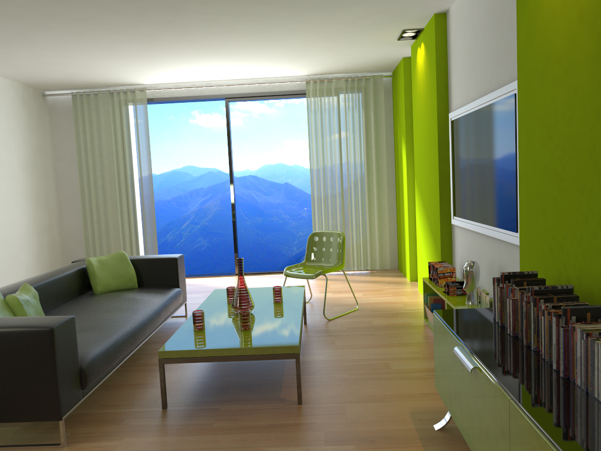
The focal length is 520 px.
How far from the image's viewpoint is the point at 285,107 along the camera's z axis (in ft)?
43.0

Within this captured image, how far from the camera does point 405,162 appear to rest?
6211 millimetres

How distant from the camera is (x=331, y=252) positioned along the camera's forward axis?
16.9 feet

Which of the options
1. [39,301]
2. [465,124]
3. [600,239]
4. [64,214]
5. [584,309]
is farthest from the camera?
[64,214]

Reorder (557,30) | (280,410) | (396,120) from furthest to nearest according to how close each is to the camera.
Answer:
1. (396,120)
2. (280,410)
3. (557,30)

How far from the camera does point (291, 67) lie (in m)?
6.29

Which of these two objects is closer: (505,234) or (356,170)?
(505,234)

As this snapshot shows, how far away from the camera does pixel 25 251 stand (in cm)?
635

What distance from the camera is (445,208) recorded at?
4578 mm

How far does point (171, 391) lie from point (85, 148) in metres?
4.78

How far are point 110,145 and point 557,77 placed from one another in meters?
5.98

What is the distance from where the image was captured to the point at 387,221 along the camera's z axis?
273 inches

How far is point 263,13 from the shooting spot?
13.8 feet

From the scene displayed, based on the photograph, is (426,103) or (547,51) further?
(426,103)

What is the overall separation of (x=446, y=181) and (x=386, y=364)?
1.82 metres

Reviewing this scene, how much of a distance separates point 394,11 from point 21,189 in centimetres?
482

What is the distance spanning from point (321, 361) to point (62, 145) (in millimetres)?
5278

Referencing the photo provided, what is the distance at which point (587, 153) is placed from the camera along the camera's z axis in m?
2.06

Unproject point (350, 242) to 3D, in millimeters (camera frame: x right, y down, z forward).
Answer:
(666, 225, 6988)

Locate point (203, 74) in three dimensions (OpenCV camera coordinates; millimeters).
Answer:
(-1196, -1864, 6446)

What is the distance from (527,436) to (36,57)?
551 cm

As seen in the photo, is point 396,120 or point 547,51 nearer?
point 547,51

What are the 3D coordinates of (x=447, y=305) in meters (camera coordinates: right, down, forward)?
(1.05, 0.57, 3.73)
